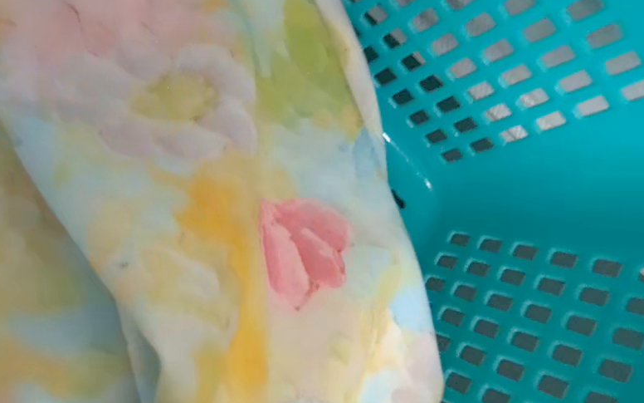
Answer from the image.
the perforated teal plastic basket at (572, 307) to the spot at (96, 159) straight line - 0.149 m.
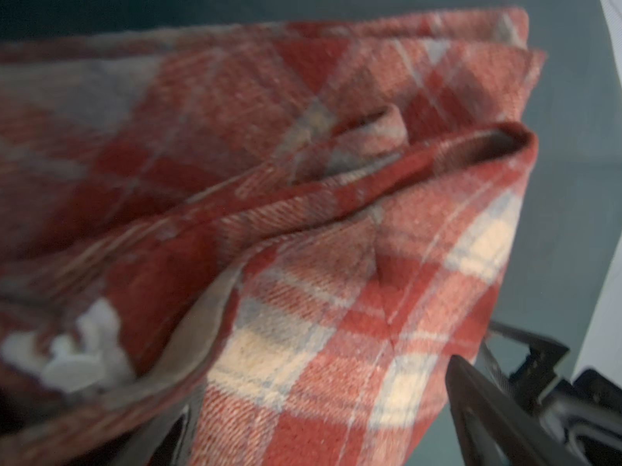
the spot at (575, 265) to the spot at (585, 235) straight line - 0.040 m.
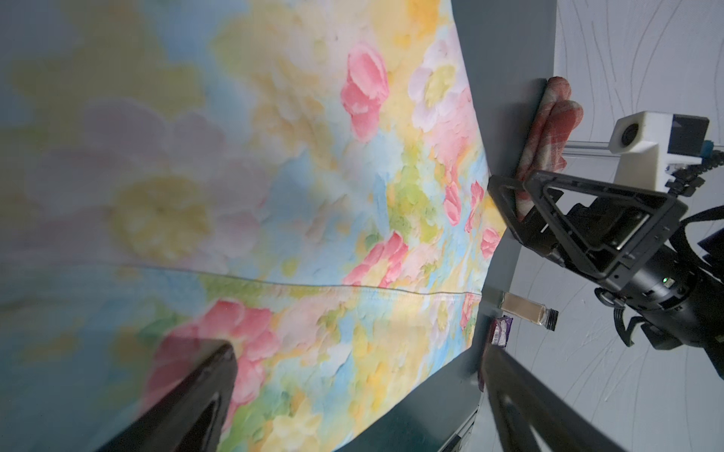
the spot at (160, 138) to the cloth at (274, 196) straight line - 0.037 m.
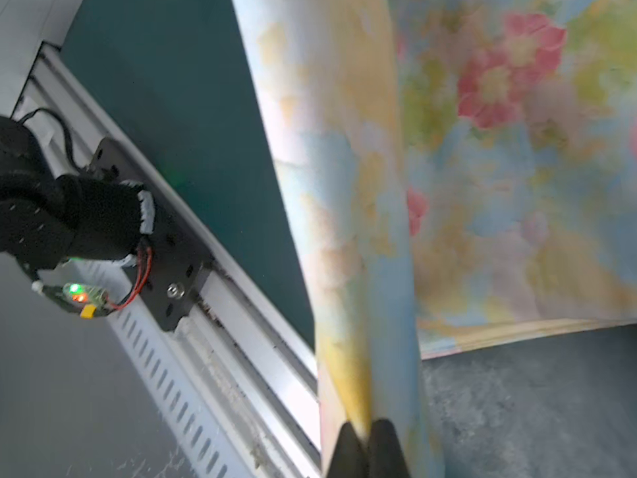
the spot at (221, 303) to the fabric at (568, 85) straight line - 0.273 m.
